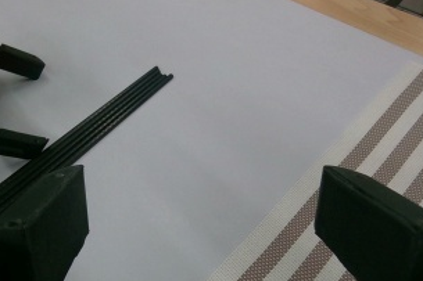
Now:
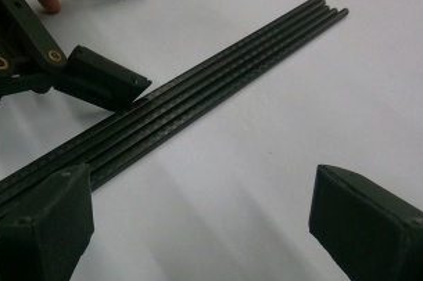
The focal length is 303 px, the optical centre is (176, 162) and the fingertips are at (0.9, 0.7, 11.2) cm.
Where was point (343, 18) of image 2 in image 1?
[170, 80]
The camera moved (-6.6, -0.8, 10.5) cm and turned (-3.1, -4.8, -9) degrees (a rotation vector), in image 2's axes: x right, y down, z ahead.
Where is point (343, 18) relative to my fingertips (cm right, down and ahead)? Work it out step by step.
In image 1: (170, 80)
Lens distortion: small
With the camera's turn undone = (170, 80) rotated by (3.1, 4.8, 9) degrees = (210, 64)
Shift in x = 210 - 343 = -133 px
Pixels from centre = 210 - 176 = 34 px
Depth = (focal length * move right - pixels from centre * move ahead) / shift = (303 * (-6.6) - 34 * 10.5) / (-133) = (-1999.8 - 357) / (-133) = -2356.8 / (-133) = 17.7 cm
Right of the camera ~ 9.8 cm
Down from the camera ~ -8.6 cm
Offset = (right, down, depth) - fingertips = (9.8, -8.6, 17.7) - (0.9, 0.7, 11.2) = (8.9, -9.3, 6.5) cm
Is that point where the fingertips would close? no
